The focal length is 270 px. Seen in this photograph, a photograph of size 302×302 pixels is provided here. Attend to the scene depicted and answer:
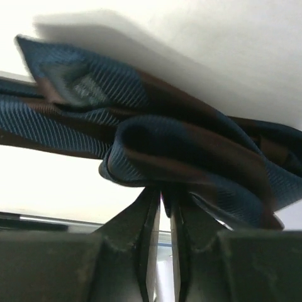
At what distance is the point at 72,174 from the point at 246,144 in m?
0.123

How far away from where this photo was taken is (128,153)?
102mm

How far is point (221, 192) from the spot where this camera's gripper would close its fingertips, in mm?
46

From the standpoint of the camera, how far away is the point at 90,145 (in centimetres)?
11.5

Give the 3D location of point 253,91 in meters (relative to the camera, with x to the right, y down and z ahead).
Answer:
(0.038, -0.022, 0.100)

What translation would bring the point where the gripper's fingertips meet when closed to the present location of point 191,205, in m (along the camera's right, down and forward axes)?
(0.008, 0.002, -0.048)

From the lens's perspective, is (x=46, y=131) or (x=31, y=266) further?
(x=46, y=131)

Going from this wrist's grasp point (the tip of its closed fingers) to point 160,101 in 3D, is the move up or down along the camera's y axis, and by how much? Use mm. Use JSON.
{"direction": "up", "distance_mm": 35}

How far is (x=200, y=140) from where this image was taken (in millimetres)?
101

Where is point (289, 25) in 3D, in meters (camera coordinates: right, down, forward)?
(0.040, -0.036, 0.075)

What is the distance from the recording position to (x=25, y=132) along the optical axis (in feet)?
0.361

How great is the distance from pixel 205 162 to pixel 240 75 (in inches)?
1.39

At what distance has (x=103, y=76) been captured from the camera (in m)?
0.087

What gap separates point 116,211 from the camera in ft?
0.318

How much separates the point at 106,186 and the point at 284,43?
157 mm

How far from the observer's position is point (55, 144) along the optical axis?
115mm

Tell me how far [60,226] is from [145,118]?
27.7cm

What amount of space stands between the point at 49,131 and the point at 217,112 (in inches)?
2.55

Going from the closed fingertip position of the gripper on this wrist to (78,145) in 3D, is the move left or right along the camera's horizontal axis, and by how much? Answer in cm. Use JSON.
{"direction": "left", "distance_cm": 3.7}

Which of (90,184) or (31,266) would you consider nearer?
(31,266)

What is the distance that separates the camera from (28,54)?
0.085 m

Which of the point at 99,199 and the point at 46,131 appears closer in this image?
the point at 46,131

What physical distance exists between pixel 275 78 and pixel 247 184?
1.75 inches

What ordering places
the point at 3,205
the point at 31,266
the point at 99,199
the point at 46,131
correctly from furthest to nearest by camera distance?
the point at 3,205
the point at 99,199
the point at 46,131
the point at 31,266

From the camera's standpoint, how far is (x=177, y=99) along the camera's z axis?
0.094 metres

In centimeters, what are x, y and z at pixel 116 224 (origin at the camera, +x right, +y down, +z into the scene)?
(-1.1, 2.3, 8.5)

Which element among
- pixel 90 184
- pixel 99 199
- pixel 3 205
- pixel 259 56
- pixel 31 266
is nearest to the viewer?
pixel 31 266
